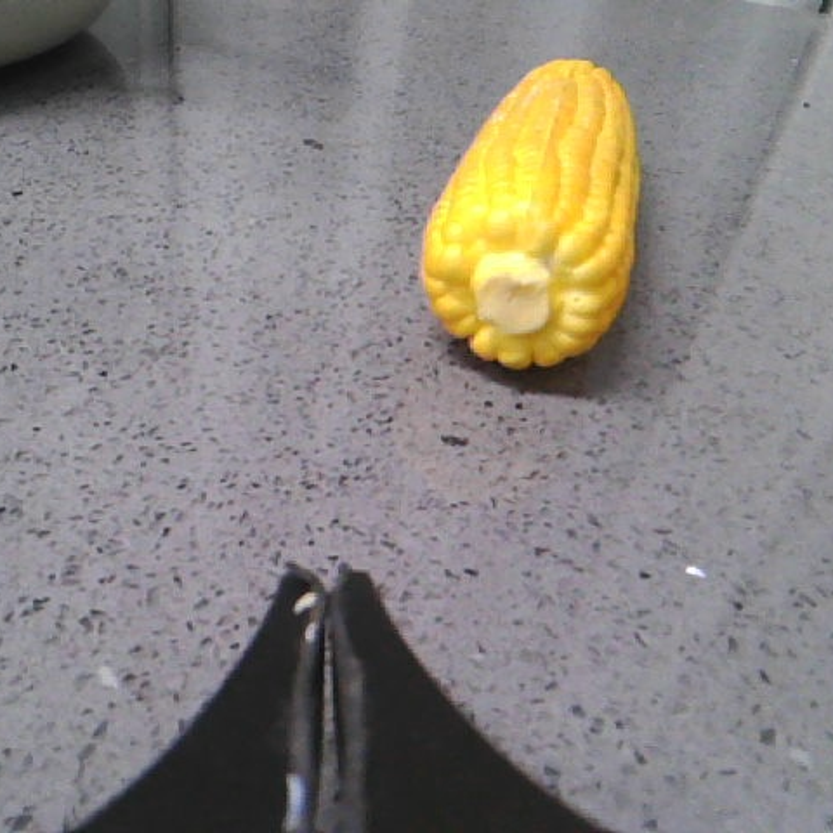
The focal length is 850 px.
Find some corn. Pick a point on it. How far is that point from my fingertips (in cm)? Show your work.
Where the fingertips would meet: at (336, 629), depth ≈ 11.7 cm
Corn: at (540, 207), depth ≈ 19.2 cm
Ahead = object depth - fingertip depth = 19.2 - 11.7 = 7.5 cm
Right of the fingertips ≈ 4.7 cm
Down from the fingertips ≈ -7.5 cm
Straight-line distance = √(ahead² + right² + down²) = √(7.5² + 4.7² + (-7.5)²) = 11.6 cm
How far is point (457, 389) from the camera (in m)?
0.212
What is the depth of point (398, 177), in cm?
30.4
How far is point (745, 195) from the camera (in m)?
0.318
